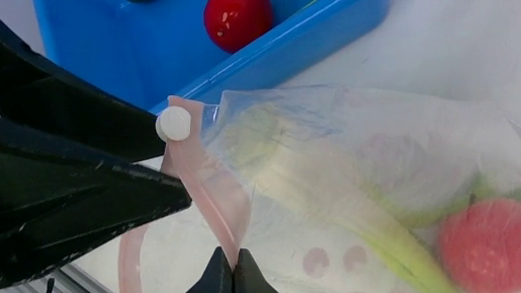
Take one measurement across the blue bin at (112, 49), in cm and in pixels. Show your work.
Actual size ≈ 37.7 cm
Opposite edges: (40, 35), (361, 35)
Size in the image = 361 - 40 = 321 px
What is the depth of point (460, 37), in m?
0.38
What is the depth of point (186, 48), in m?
0.53
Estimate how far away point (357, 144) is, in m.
0.42
